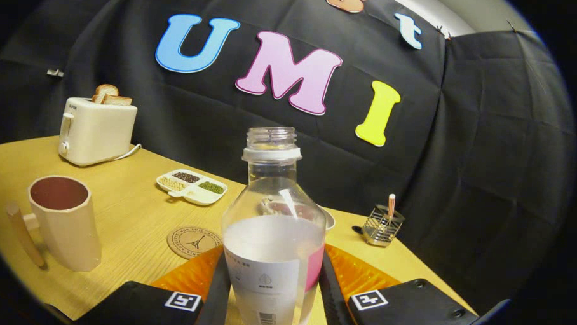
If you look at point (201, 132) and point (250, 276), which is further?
point (201, 132)

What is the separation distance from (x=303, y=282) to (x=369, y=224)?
42.5 centimetres

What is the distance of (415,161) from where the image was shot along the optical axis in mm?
813

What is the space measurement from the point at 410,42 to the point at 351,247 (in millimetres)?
1019

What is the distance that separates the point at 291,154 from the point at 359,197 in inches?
30.43

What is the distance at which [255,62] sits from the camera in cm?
64.0

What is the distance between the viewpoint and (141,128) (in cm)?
63.0

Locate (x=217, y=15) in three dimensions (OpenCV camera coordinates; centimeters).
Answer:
(-26.8, -65.4, 57.5)

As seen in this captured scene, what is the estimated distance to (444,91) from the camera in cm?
75.8

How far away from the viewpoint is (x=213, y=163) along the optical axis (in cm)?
69.5

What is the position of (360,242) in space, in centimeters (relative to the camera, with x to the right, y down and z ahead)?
(17.0, 21.4, 43.5)

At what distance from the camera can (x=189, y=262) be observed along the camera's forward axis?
104 mm

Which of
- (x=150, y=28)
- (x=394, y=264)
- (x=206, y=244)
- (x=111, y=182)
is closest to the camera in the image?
(x=206, y=244)

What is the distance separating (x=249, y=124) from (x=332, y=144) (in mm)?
302

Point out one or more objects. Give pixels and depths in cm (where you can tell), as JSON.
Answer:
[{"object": "small wire holder", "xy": [382, 225]}, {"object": "toaster", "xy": [96, 131]}, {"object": "round coaster", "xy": [193, 240], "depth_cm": 24.8}, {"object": "cup", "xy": [64, 221]}, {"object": "divided dish", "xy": [192, 184], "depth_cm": 39.7}]

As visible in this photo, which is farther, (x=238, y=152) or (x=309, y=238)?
(x=238, y=152)

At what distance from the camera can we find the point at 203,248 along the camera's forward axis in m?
0.238

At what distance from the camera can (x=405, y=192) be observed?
0.837 metres
